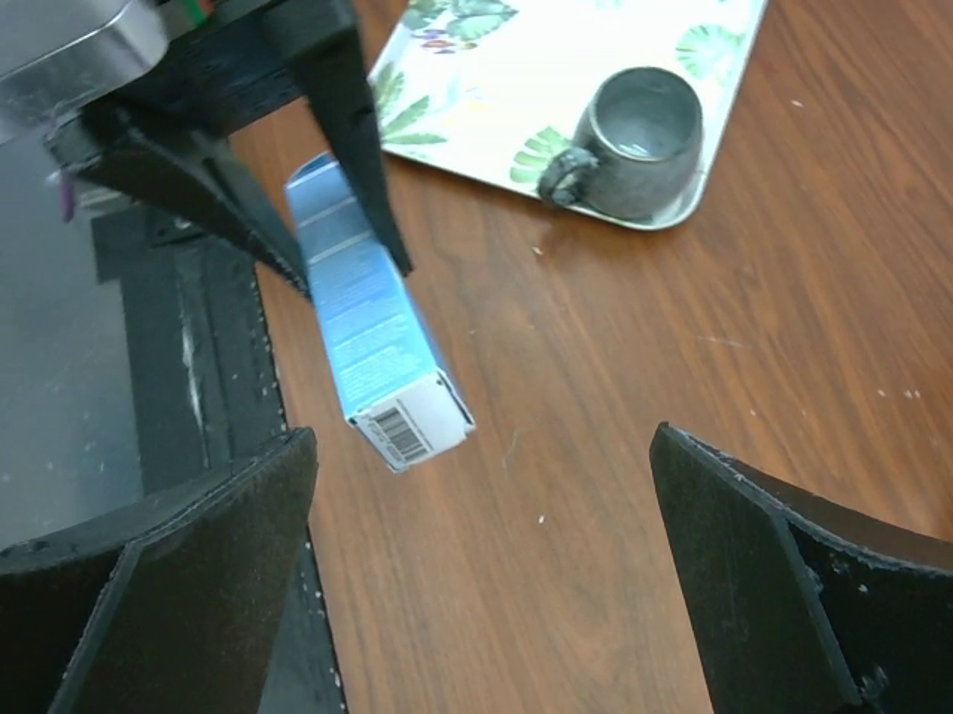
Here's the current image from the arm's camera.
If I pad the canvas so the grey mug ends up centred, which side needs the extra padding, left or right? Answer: right
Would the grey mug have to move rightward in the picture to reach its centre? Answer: no
